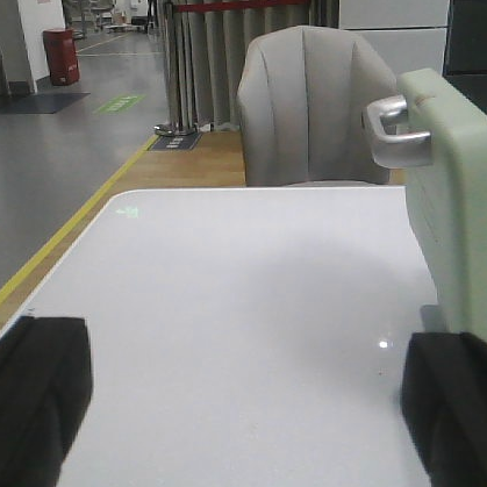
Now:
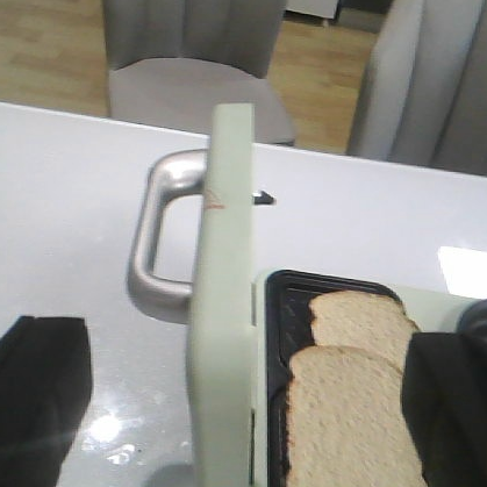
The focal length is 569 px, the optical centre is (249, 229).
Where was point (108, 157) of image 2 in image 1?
[287, 208]
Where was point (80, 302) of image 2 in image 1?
[299, 291]
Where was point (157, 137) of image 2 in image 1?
[322, 192]
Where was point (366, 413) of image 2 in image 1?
out of view
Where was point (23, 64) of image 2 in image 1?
hidden
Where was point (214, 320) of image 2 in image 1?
[457, 126]
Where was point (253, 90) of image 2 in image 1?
hidden
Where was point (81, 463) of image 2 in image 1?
[335, 381]
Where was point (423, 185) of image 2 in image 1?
out of view
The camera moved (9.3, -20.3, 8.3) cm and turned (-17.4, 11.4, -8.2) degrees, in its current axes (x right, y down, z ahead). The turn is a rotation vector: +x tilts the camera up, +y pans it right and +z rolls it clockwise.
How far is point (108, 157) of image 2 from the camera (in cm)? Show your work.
Same point in image 1: (287, 208)
Lens distortion: small
With the camera's turn undone = (287, 208) rotated by (17.4, -11.4, 8.2) degrees = (188, 24)
Parallax in y = 24 - 157 = -133 px
Pixels from centre = 24 - 229 = -205 px
Depth = (focal length * move down - pixels from centre * move ahead) / parallax = (569 * (-20.3) - (-205) * 8.3) / (-133) = (-11550.7 - (-1701.5)) / (-133) = -9849.2 / (-133) = 74.1 cm
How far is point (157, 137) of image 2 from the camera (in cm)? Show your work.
Same point in image 1: (322, 192)
Lens distortion: small
With the camera's turn undone = (322, 192) rotated by (17.4, -11.4, 8.2) degrees = (227, 14)
Parallax in y = 14 - 137 = -123 px
Pixels from centre = 14 - 229 = -215 px
Depth = (focal length * move down - pixels from centre * move ahead) / parallax = (569 * (-20.3) - (-215) * 8.3) / (-123) = (-11550.7 - (-1784.5)) / (-123) = -9766.2 / (-123) = 79.4 cm
